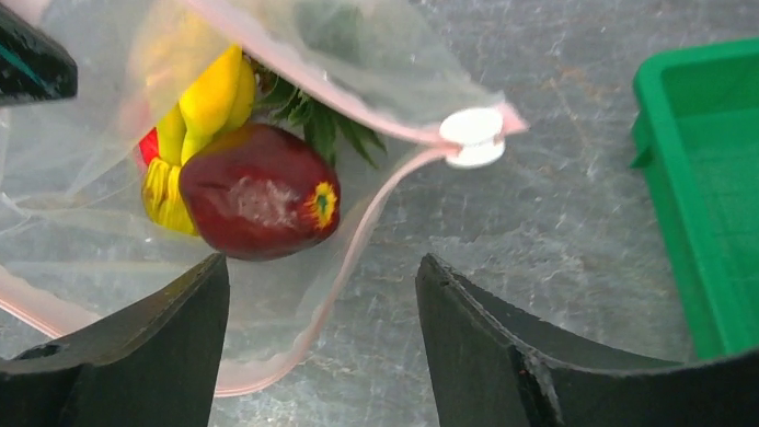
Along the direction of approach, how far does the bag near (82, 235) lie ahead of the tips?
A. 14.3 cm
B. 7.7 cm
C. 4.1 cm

A

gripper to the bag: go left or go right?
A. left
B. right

A

